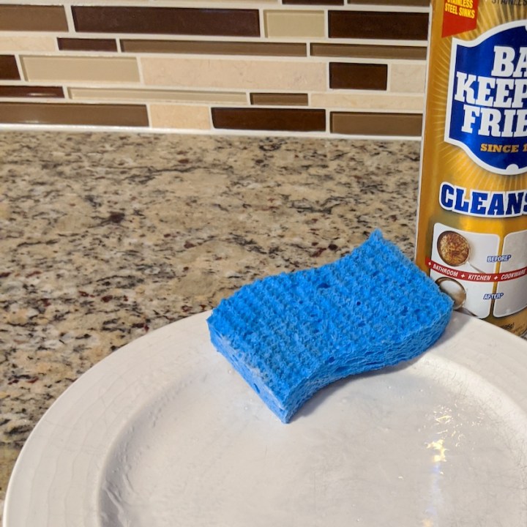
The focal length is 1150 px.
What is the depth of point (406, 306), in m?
0.61
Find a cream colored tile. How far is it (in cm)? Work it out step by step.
Pixel: (236, 73)
Opposite edges: (143, 70), (326, 77)
Apparent size = √((326 − 143)² + (77 − 70)²) = 183 px
Real size ≈ 13.5 cm
Depth = focal length × real size ÷ apparent size = 1150 × 13.5 ÷ 183 = 84.8 cm
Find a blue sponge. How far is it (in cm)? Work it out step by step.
Pixel: (328, 323)
Opposite edges: (222, 354), (440, 290)
Apparent size = √((440 − 222)² + (354 − 290)²) = 227 px
Real size ≈ 12.0 cm
Depth = focal length × real size ÷ apparent size = 1150 × 12.0 ÷ 227 = 60.8 cm
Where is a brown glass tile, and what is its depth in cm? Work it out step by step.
Pixel: (167, 21)
Opposite edges: (72, 18), (258, 24)
Apparent size = √((258 − 72)² + (24 − 18)²) = 186 px
Real size ≈ 13.1 cm
Depth = focal length × real size ÷ apparent size = 1150 × 13.1 ÷ 186 = 81.0 cm
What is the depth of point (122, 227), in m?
0.75
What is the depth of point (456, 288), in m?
0.62
